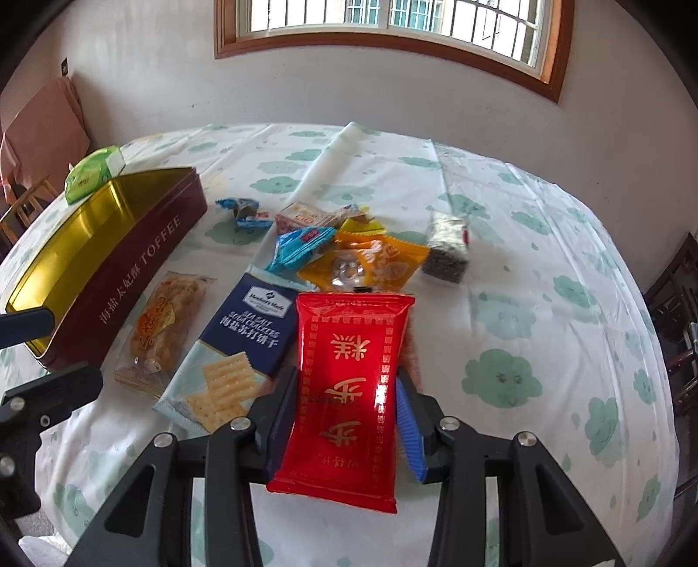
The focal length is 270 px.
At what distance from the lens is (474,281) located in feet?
0.692

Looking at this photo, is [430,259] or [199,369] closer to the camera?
[199,369]

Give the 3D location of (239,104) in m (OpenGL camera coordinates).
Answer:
(-0.511, 0.970, -0.979)

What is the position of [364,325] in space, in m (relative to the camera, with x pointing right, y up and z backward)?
(0.010, -0.011, -0.125)

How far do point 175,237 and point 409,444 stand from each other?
0.834 ft

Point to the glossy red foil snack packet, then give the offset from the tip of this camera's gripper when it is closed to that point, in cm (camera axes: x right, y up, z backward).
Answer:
[349, 393], offset (0.2, -0.3, 1.8)

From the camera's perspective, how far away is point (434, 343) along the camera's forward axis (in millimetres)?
173

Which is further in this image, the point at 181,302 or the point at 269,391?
the point at 181,302

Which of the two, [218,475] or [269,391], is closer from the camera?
[218,475]

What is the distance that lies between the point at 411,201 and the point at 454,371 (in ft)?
0.661

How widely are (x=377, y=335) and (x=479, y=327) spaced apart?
106mm

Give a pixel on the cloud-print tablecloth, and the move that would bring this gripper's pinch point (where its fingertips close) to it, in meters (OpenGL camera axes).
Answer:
[545,305], offset (0.189, 0.033, -0.071)

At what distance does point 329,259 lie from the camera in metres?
0.185

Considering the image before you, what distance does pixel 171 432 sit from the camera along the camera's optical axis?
4.82 inches

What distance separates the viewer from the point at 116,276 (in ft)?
0.496

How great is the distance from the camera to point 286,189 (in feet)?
0.941

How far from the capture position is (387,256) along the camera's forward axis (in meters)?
0.177

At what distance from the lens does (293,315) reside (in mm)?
162

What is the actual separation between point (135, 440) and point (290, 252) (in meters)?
0.167
